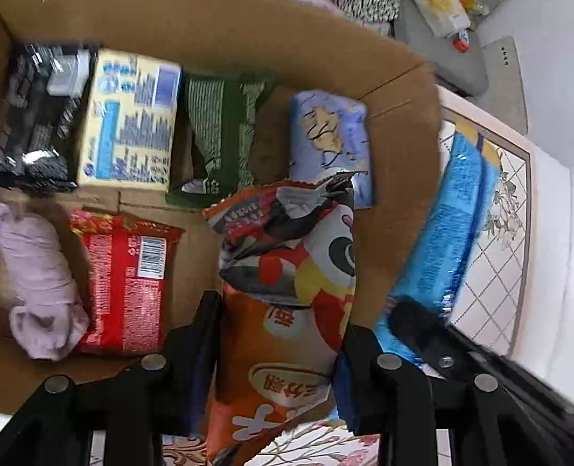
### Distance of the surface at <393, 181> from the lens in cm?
24.9 centimeters

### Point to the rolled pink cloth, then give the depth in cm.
<40, 276>, 16.5 centimeters

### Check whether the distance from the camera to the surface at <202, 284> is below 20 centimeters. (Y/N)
N

